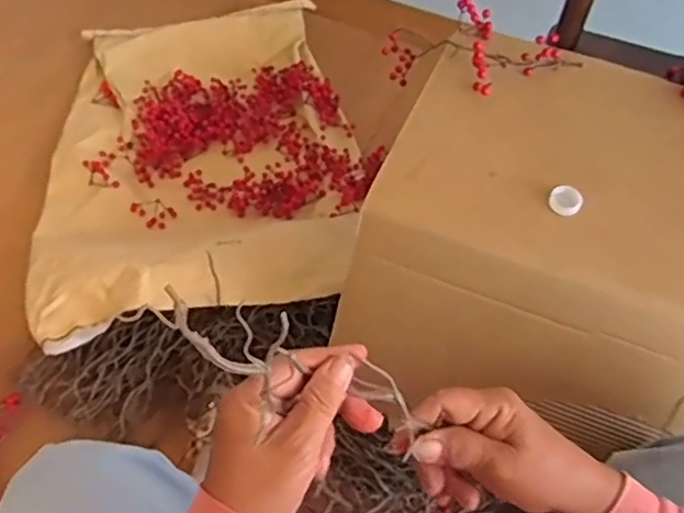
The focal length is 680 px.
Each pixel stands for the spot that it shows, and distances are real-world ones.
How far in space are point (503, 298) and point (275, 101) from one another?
0.769 m

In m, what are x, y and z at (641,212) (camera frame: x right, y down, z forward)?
(0.320, -0.047, 0.715)

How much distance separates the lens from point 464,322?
732 millimetres

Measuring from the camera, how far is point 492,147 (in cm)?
75.6

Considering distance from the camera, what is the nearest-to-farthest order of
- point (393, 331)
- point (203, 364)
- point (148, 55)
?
point (393, 331)
point (203, 364)
point (148, 55)

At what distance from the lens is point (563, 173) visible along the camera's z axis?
744mm

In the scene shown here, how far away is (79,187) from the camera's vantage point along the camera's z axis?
1139 mm

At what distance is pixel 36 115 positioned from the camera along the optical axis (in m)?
1.456

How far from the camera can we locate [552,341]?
2.318ft

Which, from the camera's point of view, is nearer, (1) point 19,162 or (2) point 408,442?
(2) point 408,442

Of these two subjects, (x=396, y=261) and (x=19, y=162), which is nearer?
(x=396, y=261)

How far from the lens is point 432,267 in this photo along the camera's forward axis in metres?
0.717

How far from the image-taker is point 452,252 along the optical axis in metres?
0.701

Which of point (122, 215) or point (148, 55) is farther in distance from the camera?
point (148, 55)

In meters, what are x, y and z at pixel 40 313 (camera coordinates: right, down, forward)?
(-0.381, 0.072, 0.879)

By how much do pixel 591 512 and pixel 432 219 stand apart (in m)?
0.349

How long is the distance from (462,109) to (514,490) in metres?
0.483

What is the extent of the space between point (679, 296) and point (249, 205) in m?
0.730

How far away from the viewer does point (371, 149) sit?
1.289 m

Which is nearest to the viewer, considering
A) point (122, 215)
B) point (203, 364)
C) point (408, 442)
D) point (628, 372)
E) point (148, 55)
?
point (408, 442)

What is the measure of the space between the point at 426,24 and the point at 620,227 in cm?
89.6

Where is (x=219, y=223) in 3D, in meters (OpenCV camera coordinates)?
(-0.208, -0.056, 1.163)

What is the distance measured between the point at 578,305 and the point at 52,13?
137.2cm
